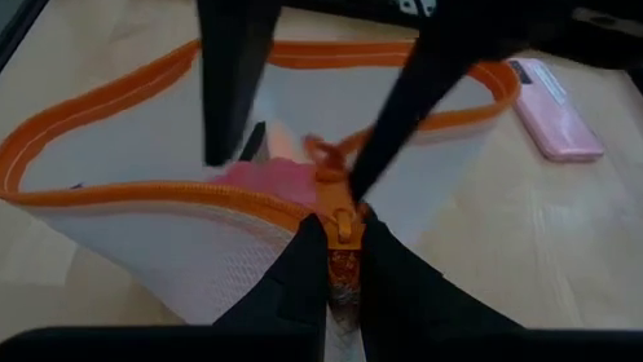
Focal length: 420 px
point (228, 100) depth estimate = 4.9 inches
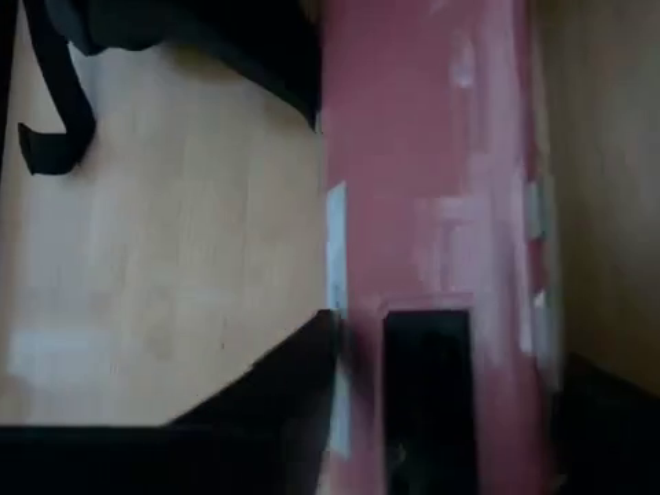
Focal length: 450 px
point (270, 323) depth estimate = 6.3 inches
